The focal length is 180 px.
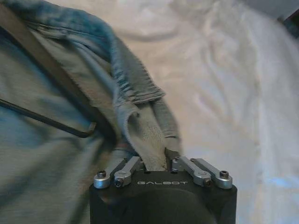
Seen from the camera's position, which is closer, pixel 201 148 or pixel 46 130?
pixel 46 130

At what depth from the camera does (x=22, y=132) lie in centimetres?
23.3

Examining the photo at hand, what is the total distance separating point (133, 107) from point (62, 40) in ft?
0.616

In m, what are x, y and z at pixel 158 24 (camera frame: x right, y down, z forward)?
(0.029, -0.232, 0.478)

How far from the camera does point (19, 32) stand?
263mm

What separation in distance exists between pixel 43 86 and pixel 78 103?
2.30 inches

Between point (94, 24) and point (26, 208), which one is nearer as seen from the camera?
point (26, 208)

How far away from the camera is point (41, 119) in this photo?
238mm

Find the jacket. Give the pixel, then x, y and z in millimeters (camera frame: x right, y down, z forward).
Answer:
[56,117], at (-129, 6, 262)

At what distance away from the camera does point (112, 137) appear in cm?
28.1

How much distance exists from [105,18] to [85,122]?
26.3cm

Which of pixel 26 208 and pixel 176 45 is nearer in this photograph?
pixel 26 208

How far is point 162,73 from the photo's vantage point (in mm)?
420

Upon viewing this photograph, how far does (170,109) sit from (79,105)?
0.189m

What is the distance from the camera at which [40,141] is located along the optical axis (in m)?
0.240

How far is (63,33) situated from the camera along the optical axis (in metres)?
0.321

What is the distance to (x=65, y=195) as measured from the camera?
0.224 meters

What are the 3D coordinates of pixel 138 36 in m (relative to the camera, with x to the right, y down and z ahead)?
(-0.019, -0.181, 0.432)
